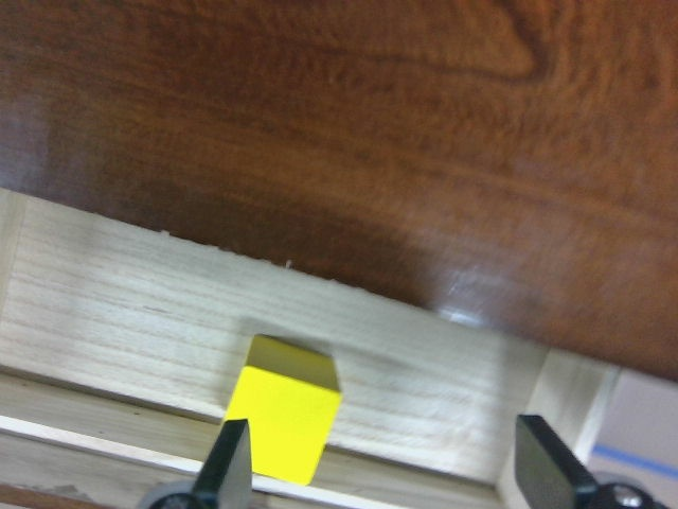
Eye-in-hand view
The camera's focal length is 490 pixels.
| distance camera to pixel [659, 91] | 22.0 centimeters |
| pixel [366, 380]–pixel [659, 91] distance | 21.1 centimeters |
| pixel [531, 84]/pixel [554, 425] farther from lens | pixel [554, 425] |
